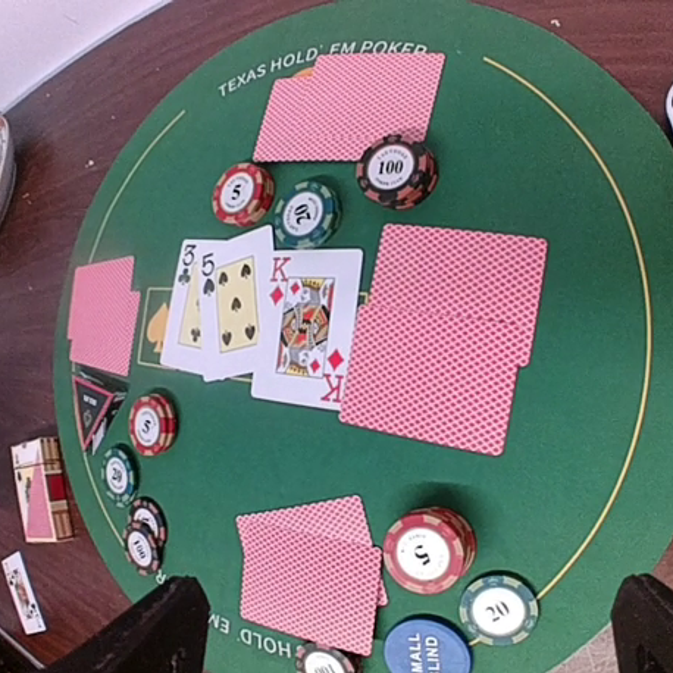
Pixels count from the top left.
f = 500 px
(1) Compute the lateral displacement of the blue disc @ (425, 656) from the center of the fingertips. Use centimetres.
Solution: right by 1.0 centimetres
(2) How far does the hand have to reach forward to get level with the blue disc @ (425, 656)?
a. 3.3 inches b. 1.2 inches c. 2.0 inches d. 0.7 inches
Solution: a.
